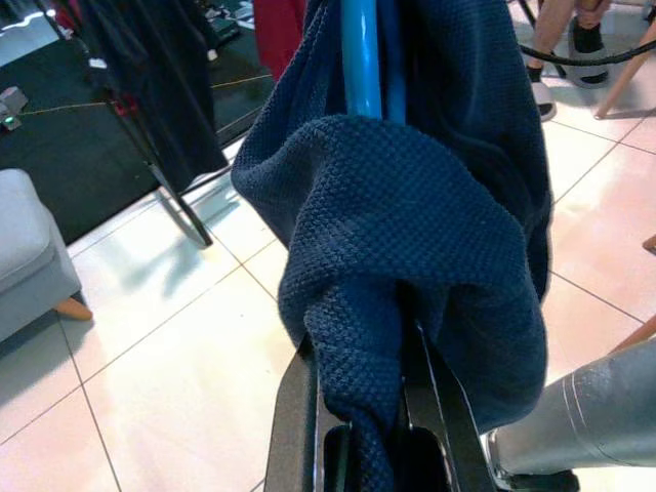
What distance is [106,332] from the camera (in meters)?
1.247

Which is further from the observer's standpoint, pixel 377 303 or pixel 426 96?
pixel 426 96

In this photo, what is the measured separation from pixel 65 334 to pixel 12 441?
12.02 inches

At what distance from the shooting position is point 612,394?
13.35 inches

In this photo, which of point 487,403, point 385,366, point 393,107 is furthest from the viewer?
point 487,403

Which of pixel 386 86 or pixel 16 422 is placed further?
pixel 16 422

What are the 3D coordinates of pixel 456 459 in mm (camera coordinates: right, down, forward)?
(18, 32, 61)

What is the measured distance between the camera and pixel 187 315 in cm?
124.0

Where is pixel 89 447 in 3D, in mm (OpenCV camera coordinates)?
(-595, 499, 1018)

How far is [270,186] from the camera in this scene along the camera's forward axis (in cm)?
11.1

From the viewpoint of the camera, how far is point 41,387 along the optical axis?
45.63 inches

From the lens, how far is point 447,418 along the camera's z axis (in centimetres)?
6.6

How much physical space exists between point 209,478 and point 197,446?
0.269ft

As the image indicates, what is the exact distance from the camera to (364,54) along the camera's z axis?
0.279 ft

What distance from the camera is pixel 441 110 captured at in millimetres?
108

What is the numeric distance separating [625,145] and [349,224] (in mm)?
1577
